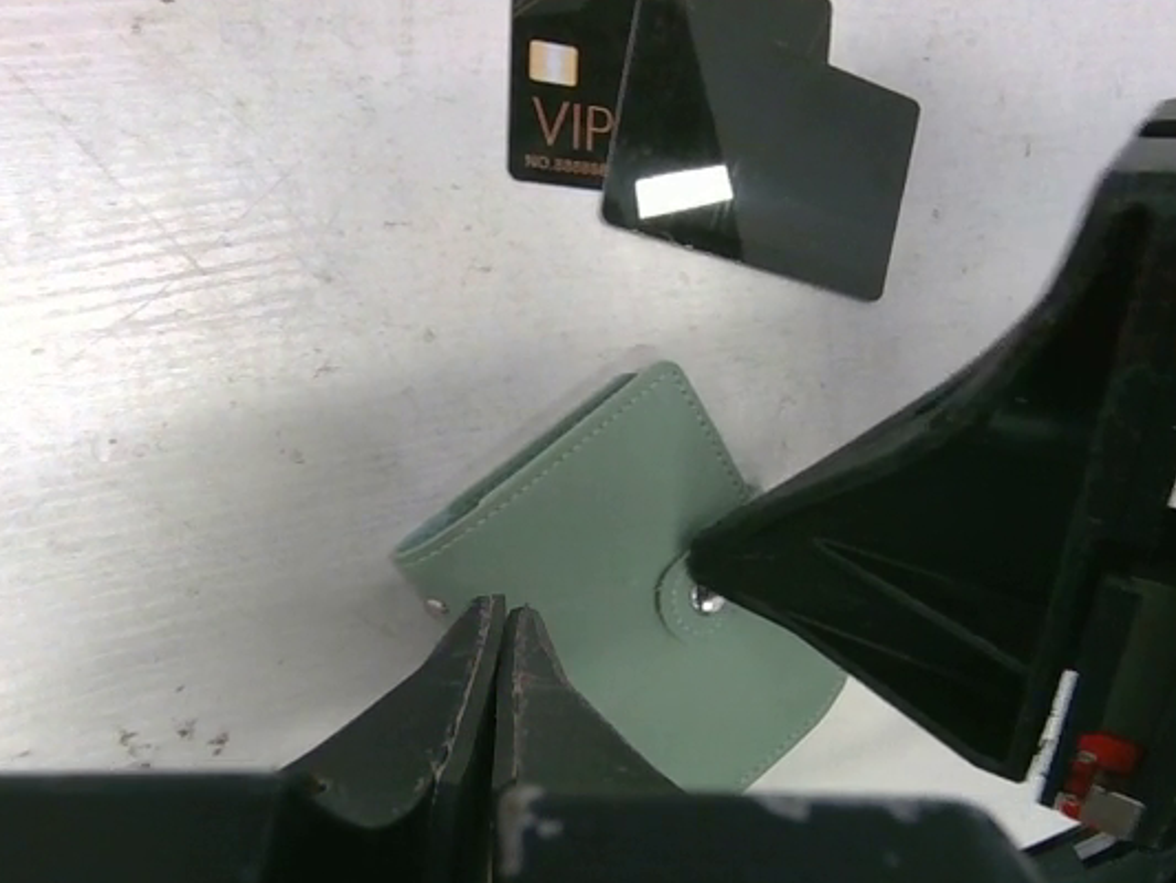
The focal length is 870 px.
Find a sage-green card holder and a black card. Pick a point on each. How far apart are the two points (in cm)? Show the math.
Sage-green card holder: pixel (579, 526), depth ≈ 20.1 cm
Black card: pixel (755, 155), depth ≈ 21.5 cm
Difference across the image ≈ 10.2 cm
Depth difference = 21.5 - 20.1 = 1.4 cm
Distance = sqrt(difference across the image^2 + depth difference^2) = sqrt(10.2^2 + 1.4^2) = 10.3 cm
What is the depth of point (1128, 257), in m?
0.104
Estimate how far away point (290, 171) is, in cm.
17.9
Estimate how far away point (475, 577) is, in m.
0.198
